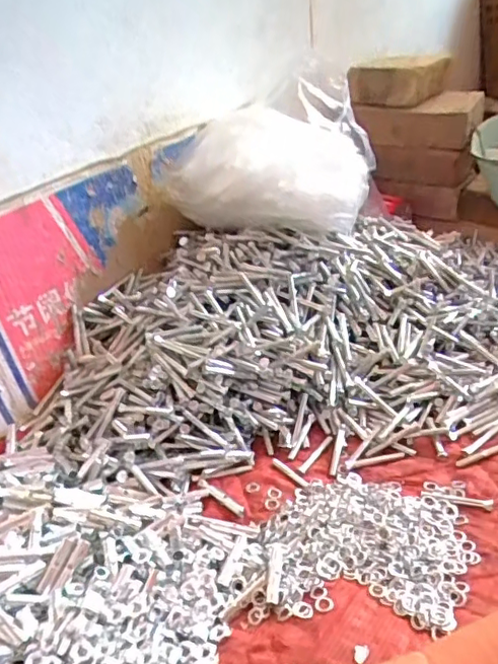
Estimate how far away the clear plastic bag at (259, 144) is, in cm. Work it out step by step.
Edges: (164, 169), (373, 169)
Real size ≈ 24.6 cm
Size in pixels = 373 − 164 = 209 px
Focal length ≈ 580 px
Distance = focal length × real size / size in pixels = 580 × 24.6 / 209 = 68.3 cm
